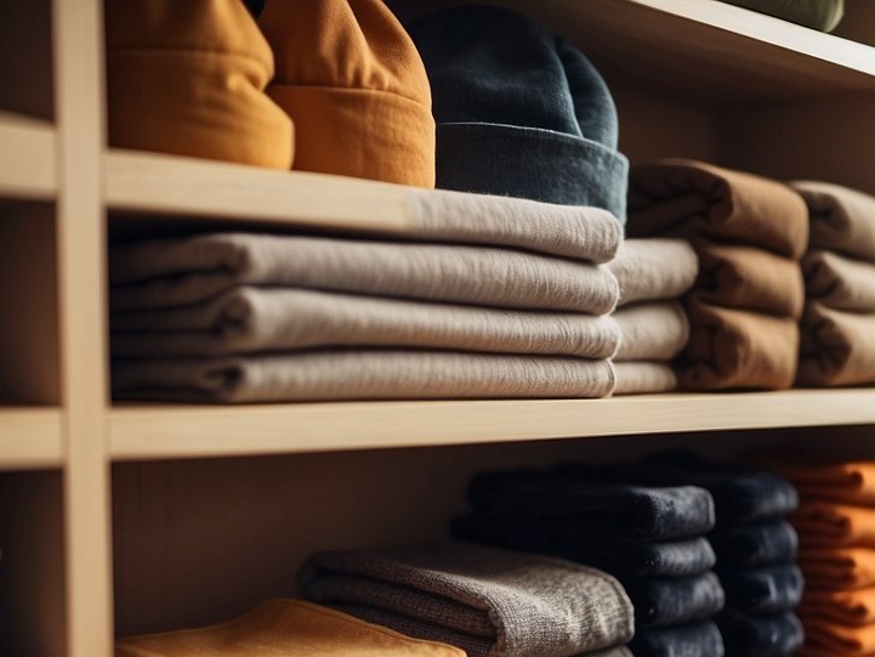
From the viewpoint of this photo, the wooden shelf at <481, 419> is one hundred seventy-nine centimetres away.
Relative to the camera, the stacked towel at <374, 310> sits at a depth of one hundred seventy centimetres.
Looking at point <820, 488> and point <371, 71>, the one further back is point <820, 488>.
